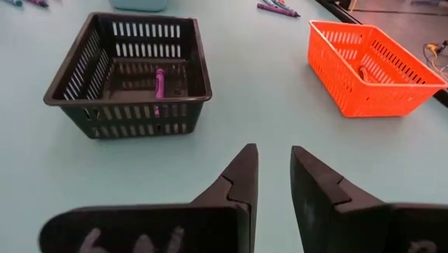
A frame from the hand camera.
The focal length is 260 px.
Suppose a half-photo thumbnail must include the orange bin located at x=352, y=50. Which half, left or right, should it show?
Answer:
right
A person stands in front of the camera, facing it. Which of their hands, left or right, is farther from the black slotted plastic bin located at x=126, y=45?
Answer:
left
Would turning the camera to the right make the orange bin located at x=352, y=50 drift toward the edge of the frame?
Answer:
no
